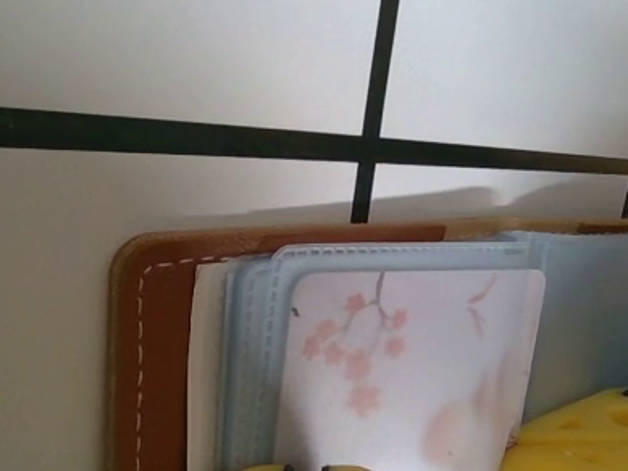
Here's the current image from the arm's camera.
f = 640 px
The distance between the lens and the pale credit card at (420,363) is 0.10 m.
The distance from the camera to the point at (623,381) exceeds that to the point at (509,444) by 0.04 m.
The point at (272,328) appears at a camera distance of 0.09 m.
